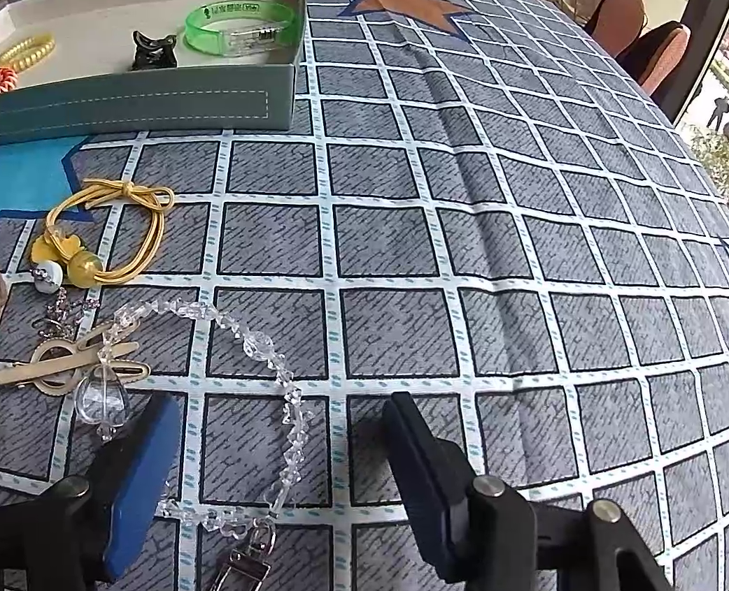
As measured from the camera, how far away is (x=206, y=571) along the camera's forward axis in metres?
0.094

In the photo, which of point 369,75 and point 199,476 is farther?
point 369,75

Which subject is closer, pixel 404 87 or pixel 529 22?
pixel 404 87

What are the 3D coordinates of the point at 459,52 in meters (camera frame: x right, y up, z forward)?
(0.077, 0.173, 0.270)

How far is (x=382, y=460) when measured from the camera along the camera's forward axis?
12.0 cm

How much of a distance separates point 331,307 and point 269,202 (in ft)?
0.172

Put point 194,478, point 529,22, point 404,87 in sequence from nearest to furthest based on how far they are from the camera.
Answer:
point 194,478, point 404,87, point 529,22

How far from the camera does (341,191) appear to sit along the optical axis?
17.4 cm

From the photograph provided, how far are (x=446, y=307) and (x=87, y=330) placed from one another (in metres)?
0.125

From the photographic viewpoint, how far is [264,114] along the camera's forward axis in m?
0.180

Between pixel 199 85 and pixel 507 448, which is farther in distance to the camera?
pixel 199 85

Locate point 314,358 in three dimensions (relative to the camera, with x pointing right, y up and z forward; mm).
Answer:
(-15, -20, 133)

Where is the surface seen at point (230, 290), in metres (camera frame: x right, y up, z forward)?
(-0.045, 0.002, 0.141)

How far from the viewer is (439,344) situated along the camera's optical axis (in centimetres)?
14.4

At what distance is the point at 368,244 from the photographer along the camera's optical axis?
0.531 ft

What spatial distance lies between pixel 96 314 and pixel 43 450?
2.03 inches

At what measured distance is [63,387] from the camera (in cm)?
11.1

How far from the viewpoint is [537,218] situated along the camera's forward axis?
0.612ft

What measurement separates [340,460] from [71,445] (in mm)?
82

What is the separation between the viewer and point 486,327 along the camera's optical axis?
15.1 centimetres

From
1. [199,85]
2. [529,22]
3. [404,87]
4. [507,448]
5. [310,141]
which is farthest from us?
[529,22]

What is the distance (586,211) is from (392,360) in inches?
5.44

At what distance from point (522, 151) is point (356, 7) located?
195 mm
